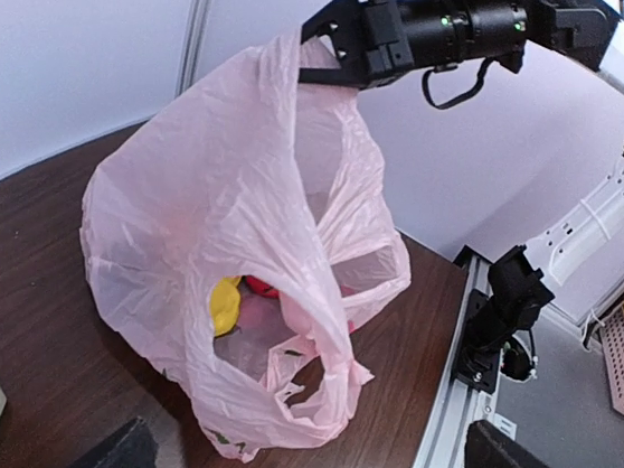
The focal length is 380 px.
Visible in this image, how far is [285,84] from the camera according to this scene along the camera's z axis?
0.23 m

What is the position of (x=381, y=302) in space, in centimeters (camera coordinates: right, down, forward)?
(5.6, 5.5, 29.6)

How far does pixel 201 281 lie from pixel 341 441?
240 mm

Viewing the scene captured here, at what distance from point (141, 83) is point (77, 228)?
38.7cm

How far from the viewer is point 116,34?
0.56 metres

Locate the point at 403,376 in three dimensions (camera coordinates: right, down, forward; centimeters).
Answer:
(11.1, 17.1, 42.2)

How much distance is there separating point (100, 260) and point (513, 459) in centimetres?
36.0

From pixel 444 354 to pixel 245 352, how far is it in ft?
0.88

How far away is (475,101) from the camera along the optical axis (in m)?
0.56

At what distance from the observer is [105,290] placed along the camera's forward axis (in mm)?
319

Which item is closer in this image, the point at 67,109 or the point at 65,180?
the point at 65,180

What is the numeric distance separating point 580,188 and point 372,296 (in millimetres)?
506

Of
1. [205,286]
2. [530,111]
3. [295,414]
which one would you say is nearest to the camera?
[295,414]

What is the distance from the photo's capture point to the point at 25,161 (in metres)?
0.50

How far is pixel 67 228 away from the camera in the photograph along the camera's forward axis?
1.415ft

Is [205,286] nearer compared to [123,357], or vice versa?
[205,286]

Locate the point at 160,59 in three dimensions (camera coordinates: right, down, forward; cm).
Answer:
(-31.4, -36.7, 68.9)

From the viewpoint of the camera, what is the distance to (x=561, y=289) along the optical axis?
2.044 ft

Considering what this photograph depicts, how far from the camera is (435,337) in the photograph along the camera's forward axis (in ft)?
1.60

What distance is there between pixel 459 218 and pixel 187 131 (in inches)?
21.20

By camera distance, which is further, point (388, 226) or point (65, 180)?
point (65, 180)

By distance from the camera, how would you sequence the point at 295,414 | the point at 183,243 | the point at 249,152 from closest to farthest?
the point at 295,414 < the point at 249,152 < the point at 183,243

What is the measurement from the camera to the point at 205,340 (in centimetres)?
20.5
